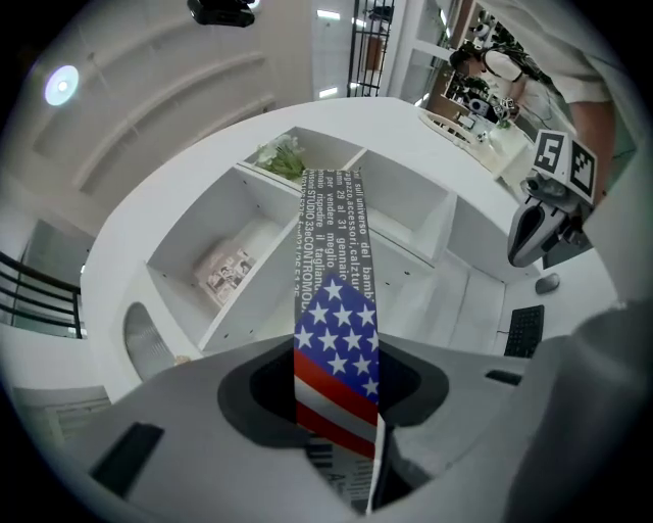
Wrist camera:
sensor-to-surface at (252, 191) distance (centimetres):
46.2
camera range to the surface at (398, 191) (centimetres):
48.3
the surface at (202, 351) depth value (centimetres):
21.8
